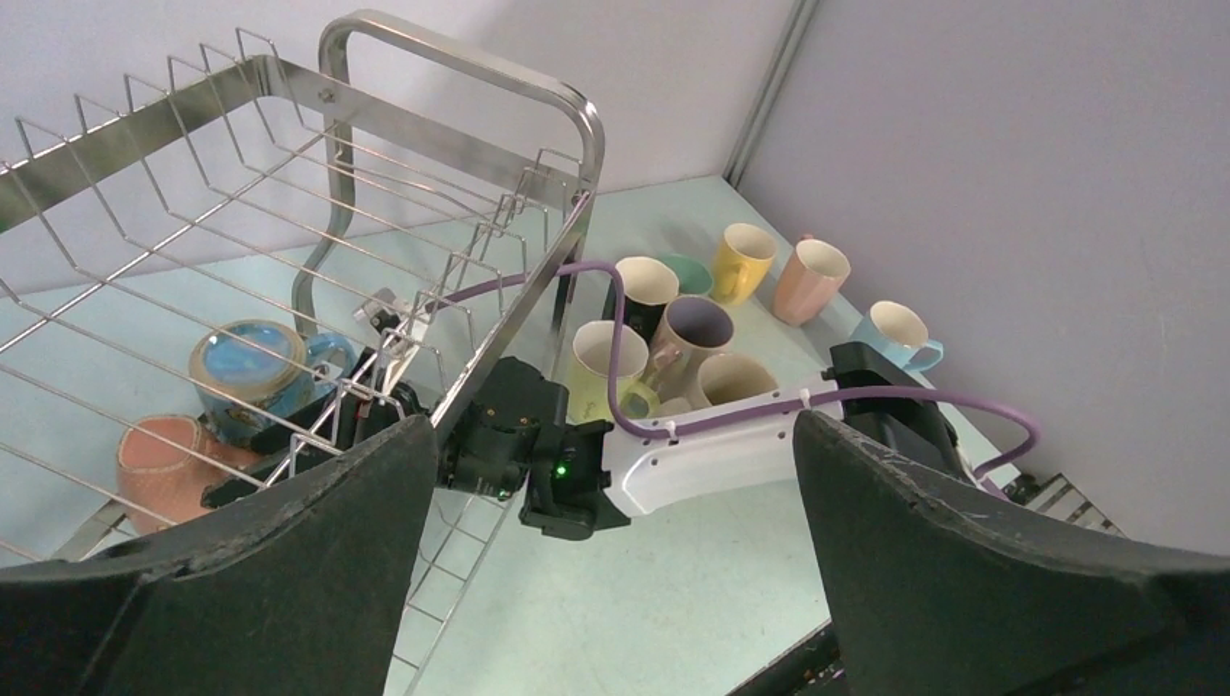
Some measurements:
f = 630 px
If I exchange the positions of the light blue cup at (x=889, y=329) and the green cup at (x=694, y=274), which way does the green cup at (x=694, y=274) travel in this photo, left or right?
right

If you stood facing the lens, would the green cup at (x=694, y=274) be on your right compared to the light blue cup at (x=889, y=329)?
yes

